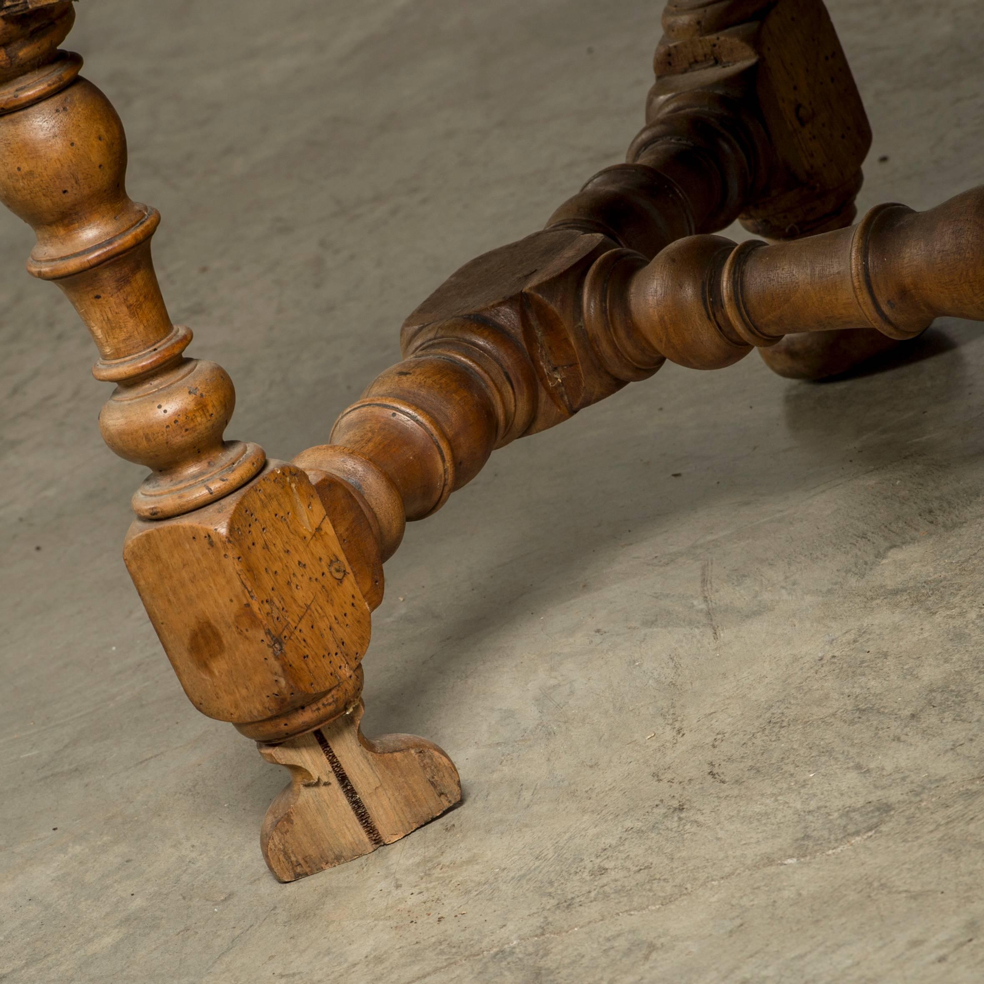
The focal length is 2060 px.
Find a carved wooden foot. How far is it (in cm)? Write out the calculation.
Pixel: (351, 795)
Opposite edges: (261, 832), (446, 756)
Size in pixels = √((446 - 261)² + (832 - 756)²) = 200 px
Physical size ≈ 6.2 cm
Depth = focal length · physical size / size in pixels = 2060 · 6.2 / 200 = 63.9 cm
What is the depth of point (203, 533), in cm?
59.1
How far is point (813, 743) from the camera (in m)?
0.619
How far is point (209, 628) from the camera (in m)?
0.604
